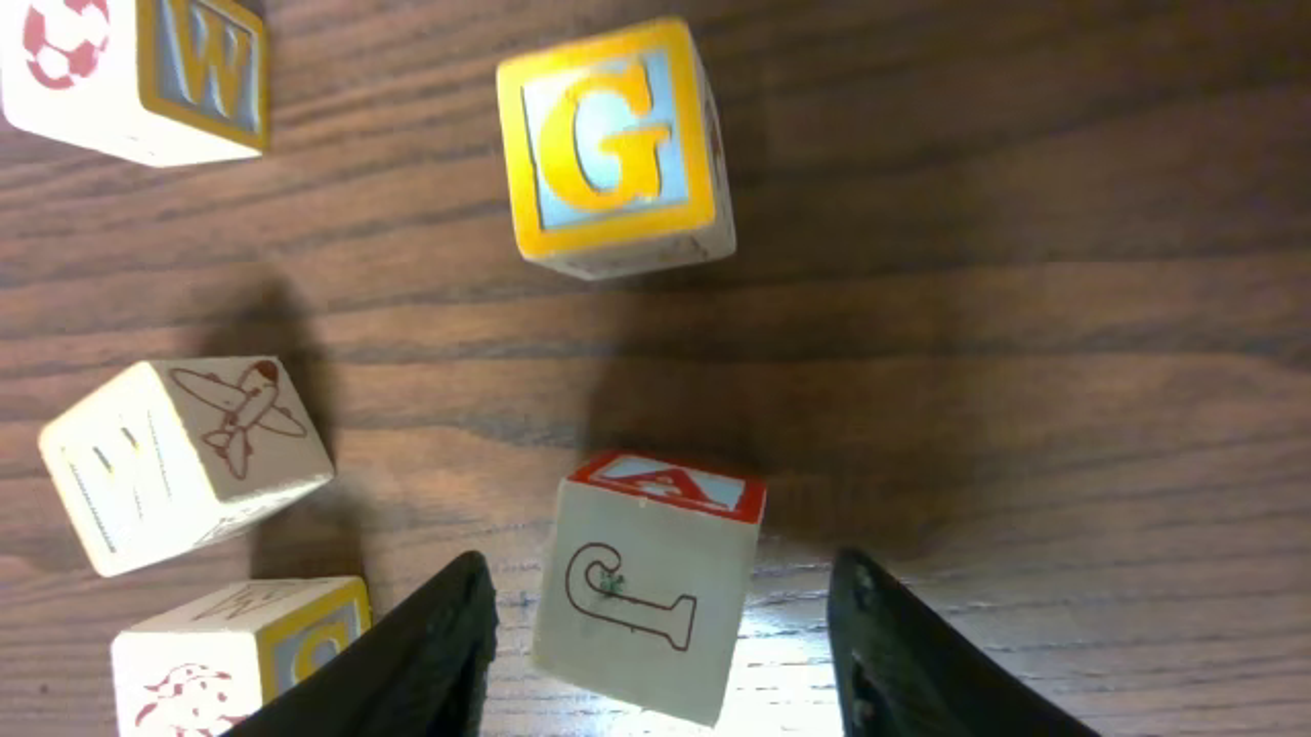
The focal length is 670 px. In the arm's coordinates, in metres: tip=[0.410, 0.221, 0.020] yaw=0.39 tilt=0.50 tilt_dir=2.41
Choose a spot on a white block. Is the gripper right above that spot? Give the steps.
White block: pixel (212, 658)
Spot straight below the gripper: (647, 609)
Gap right in the image ≈ -0.076 m
Gap up in the image ≈ -0.015 m
Image right, in the arm's axes = (cos(yaw), sin(yaw)) = (cos(0.39), sin(0.39)) = (0.925, 0.380)
Image up, in the arm's axes = (-sin(yaw), cos(yaw)) = (-0.380, 0.925)
Move = gap right · image right + gap up · image up = -0.076 · (0.925, 0.380) + (-0.015) · (-0.380, 0.925) = (-0.065, -0.043) m
New position = tip + move = (0.410, 0.221) + (-0.065, -0.043) = (0.345, 0.178) m
Length of the move = √((-0.065)² + (-0.043)²) = 0.078 m
Lined up (within 0.02 m)? 0.078 ≥ 0.02, so no
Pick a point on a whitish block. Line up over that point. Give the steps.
Whitish block: pixel (185, 451)
Spot straight below the gripper: (647, 609)
Gap right in the image ≈ -0.079 m
Gap up in the image ≈ 0.020 m
Image right, in the arm's axes = (cos(yaw), sin(yaw)) = (cos(0.39), sin(0.39)) = (0.925, 0.380)
Image up, in the arm's axes = (-sin(yaw), cos(yaw)) = (-0.380, 0.925)
Move = gap right · image right + gap up · image up = -0.079 · (0.925, 0.380) + 0.020 · (-0.380, 0.925) = (-0.081, -0.012) m
New position = tip + move = (0.410, 0.221) + (-0.081, -0.012) = (0.329, 0.209) m
Length of the move = √((-0.081)² + (-0.012)²) = 0.082 m
Lined up already (within 0.02 m)? 0.082 ≥ 0.02, so no
